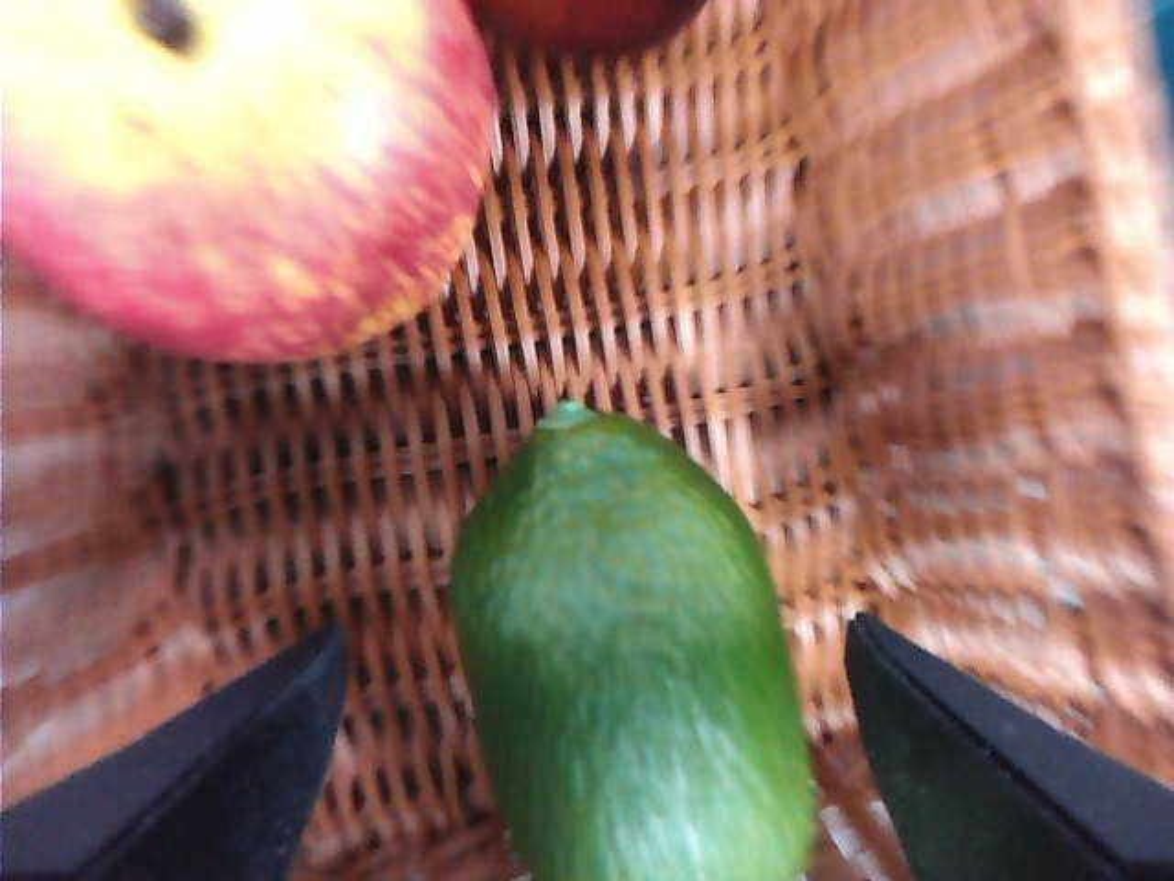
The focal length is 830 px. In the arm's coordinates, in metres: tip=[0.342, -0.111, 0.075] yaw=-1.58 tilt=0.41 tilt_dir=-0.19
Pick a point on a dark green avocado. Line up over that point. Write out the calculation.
Dark green avocado: pixel (633, 661)
Where the gripper would land: (607, 641)
Gap right in the image: about 0.003 m
Gap up in the image: about -0.001 m
Image right, in the arm's axes = (cos(yaw), sin(yaw)) = (cos(-1.58), sin(-1.58)) = (-0.009, -1.000)
Image up, in the arm's axes = (-sin(yaw), cos(yaw)) = (1.000, -0.009)
Move = gap right * image right + gap up * image up = 0.003 * (-0.009, -1.000) + (-0.001) * (1.000, -0.009) = (-0.001, -0.003) m
Goal = tip + move = (0.342, -0.111) + (-0.001, -0.003) = (0.341, -0.114) m
Distance to move = sqrt((-0.001)^2 + (-0.003)^2) = 0.003 m
Lined up before moving (within 0.02 m)? 0.003 < 0.02, so yes
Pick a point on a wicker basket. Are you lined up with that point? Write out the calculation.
Wicker basket: pixel (771, 312)
Where the gripper would land: (607, 641)
Gap right in the image: about 0.037 m
Gap up in the image: about 0.057 m
Image right, in the arm's axes = (cos(yaw), sin(yaw)) = (cos(-1.58), sin(-1.58)) = (-0.009, -1.000)
Image up, in the arm's axes = (-sin(yaw), cos(yaw)) = (1.000, -0.009)
Move = gap right * image right + gap up * image up = 0.037 * (-0.009, -1.000) + 0.057 * (1.000, -0.009) = (0.057, -0.038) m
Goal = tip + move = (0.342, -0.111) + (0.057, -0.038) = (0.399, -0.149) m
Distance to move = sqrt(0.057^2 + (-0.038)^2) = 0.069 m
Lined up (within 0.02 m)? 0.069 >= 0.02, so no
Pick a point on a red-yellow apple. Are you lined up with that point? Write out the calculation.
Red-yellow apple: pixel (239, 166)
Where the gripper would land: (607, 641)
Gap right in the image: about -0.044 m
Gap up in the image: about 0.061 m
Image right, in the arm's axes = (cos(yaw), sin(yaw)) = (cos(-1.58), sin(-1.58)) = (-0.009, -1.000)
Image up, in the arm's axes = (-sin(yaw), cos(yaw)) = (1.000, -0.009)
Move = gap right * image right + gap up * image up = -0.044 * (-0.009, -1.000) + 0.061 * (1.000, -0.009) = (0.061, 0.043) m
Goal = tip + move = (0.342, -0.111) + (0.061, 0.043) = (0.403, -0.068) m
Distance to move = sqrt(0.061^2 + 0.043^2) = 0.075 m
Lined up (within 0.02 m)? 0.075 >= 0.02, so no
